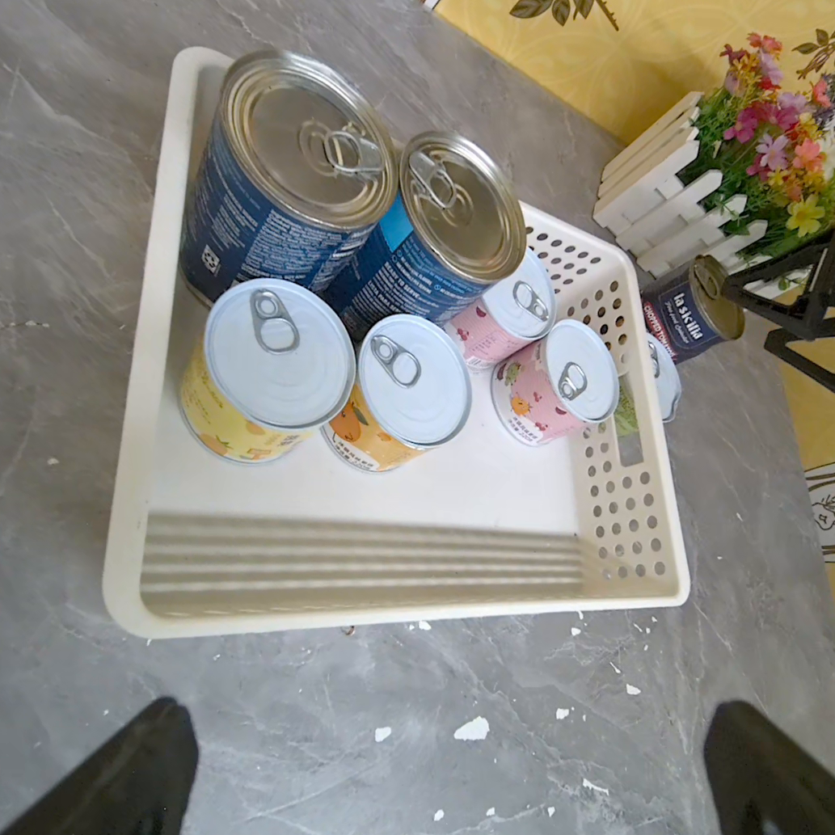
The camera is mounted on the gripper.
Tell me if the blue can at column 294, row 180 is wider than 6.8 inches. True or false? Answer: false
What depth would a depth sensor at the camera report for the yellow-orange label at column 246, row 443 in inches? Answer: 10.7 inches
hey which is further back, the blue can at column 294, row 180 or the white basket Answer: the white basket
